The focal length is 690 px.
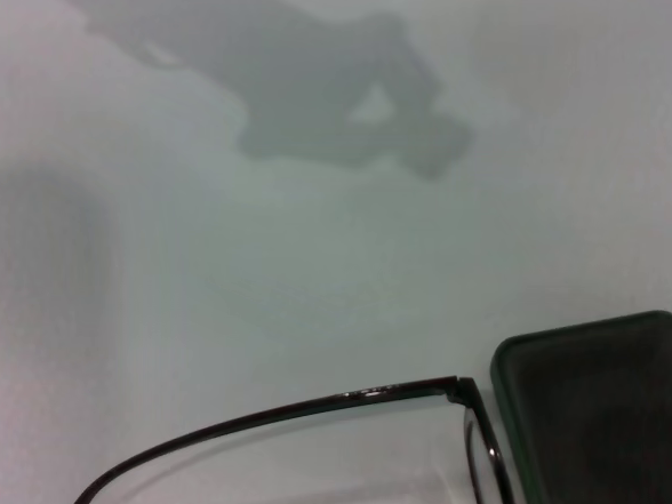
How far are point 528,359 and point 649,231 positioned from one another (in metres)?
0.071

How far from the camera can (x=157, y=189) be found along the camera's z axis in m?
0.259

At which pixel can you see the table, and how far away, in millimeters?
[254, 266], 243 millimeters

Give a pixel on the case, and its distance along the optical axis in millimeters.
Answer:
(597,417), 204 millimeters

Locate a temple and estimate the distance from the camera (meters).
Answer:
(288,415), 0.219 meters

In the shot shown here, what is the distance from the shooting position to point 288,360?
22.8 centimetres

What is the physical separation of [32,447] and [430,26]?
0.216m

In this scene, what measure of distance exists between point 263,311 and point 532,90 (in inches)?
5.35

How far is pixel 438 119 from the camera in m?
0.267

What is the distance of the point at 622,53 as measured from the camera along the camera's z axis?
0.914ft

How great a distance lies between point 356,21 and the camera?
292 millimetres

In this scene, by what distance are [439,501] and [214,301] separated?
0.098 metres

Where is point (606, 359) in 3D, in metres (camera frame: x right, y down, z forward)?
(0.083, 0.033, 0.212)

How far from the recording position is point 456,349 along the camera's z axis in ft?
0.745

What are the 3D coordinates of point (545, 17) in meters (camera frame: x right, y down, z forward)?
(0.087, -0.097, 0.289)

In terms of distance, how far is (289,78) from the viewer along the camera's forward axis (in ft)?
0.916

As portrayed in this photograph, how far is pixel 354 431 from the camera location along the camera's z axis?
8.54 inches
